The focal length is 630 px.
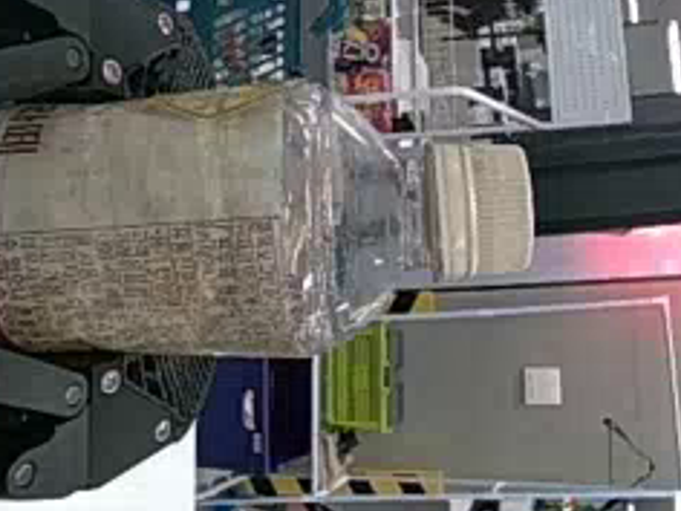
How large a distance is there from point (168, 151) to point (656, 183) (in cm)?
153.3

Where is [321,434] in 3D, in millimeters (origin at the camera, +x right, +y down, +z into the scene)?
(-49, 554, 2013)

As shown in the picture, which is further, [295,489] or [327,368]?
[295,489]

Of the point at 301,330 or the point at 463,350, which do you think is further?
the point at 463,350

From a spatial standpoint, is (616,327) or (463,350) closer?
(616,327)

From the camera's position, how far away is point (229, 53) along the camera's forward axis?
24.22 inches

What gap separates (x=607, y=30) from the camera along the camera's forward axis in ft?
4.846

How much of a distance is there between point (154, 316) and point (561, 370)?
7.108 ft

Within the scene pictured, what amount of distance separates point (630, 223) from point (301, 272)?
1565 millimetres

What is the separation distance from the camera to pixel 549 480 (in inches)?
81.68

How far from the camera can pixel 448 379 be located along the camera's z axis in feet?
7.384

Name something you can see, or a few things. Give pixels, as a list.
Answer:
- clear bottle (359, 217)

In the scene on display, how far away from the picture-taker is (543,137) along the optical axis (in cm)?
148.1

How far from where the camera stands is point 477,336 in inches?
87.93

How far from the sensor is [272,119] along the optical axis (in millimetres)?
130

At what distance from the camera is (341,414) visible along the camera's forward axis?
2.042 meters

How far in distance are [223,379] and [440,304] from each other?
32.42 inches

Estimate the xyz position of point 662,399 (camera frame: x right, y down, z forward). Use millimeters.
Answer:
(1075, 489, 1978)
